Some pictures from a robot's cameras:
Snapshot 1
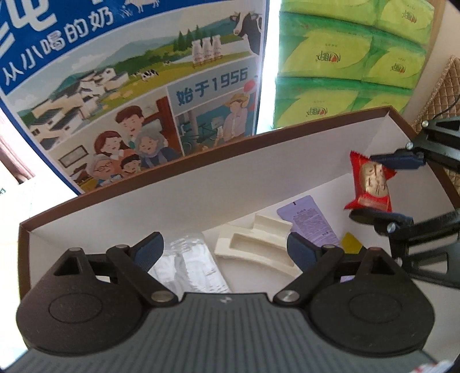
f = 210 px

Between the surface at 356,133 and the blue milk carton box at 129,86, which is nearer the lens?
the blue milk carton box at 129,86
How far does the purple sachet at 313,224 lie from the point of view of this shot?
about 0.206 m
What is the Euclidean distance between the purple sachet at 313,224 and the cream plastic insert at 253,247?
about 0.071 m
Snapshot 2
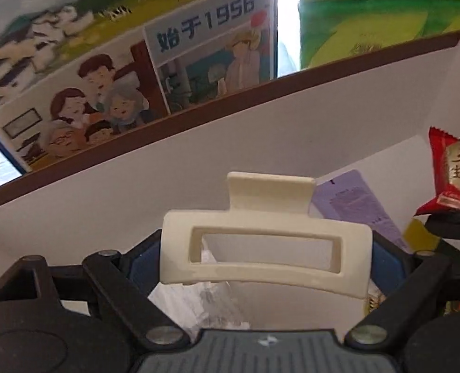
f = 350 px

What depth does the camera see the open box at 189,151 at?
about 0.181 m
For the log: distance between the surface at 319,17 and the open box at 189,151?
about 0.176 m
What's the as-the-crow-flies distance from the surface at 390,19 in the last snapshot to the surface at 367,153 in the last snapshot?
about 0.130 m
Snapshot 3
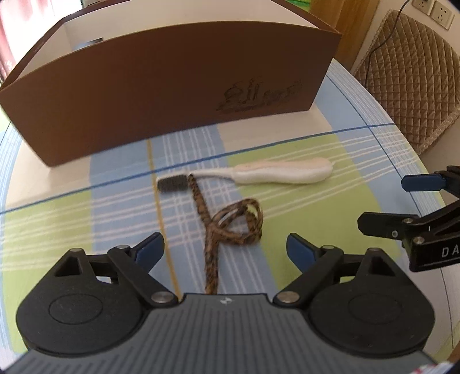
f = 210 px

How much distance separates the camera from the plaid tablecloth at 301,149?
about 0.226 m
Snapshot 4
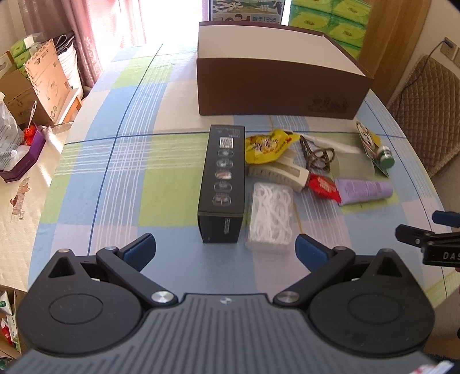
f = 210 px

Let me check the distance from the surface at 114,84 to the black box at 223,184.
about 0.442 m
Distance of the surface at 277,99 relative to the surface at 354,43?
about 0.463 m
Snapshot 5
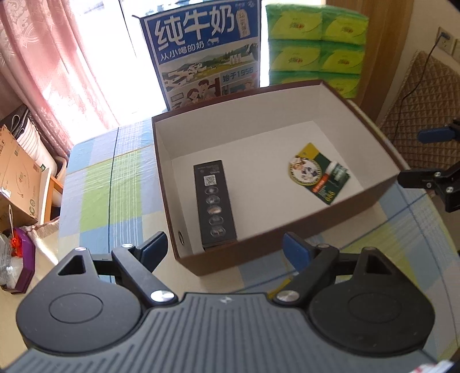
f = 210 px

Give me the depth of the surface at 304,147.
about 0.409 m
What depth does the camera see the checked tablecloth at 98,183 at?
about 0.413 m
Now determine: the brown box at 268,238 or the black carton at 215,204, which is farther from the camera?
the black carton
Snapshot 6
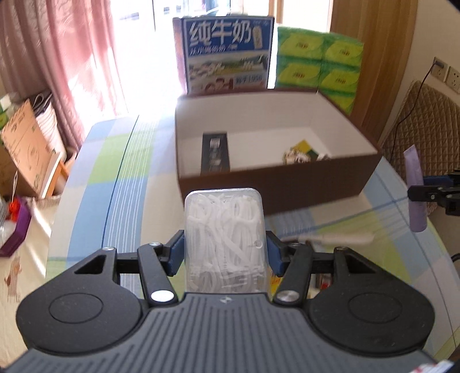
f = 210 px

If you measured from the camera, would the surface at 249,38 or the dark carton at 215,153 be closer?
the dark carton at 215,153
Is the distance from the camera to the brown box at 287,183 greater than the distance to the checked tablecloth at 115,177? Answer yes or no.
no
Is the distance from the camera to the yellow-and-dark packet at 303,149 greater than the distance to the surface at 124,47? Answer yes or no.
no
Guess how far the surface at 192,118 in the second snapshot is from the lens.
about 0.164 m
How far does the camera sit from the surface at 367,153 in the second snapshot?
about 0.261 m
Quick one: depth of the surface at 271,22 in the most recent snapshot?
about 0.395 m
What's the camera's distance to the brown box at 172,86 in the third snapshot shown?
about 0.170 m
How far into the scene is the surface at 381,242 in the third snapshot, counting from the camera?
about 0.175 m
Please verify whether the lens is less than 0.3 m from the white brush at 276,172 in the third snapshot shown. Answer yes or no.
yes
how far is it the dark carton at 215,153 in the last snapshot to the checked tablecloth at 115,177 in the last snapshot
about 0.233 m
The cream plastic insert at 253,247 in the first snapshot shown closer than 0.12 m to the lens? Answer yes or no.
no
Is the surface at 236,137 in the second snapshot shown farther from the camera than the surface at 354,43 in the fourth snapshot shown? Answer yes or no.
no
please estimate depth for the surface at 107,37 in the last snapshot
about 0.930 m
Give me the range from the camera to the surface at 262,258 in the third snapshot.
about 0.167 m
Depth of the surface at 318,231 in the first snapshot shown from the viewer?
about 0.200 m
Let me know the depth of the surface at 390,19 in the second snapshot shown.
about 0.265 m
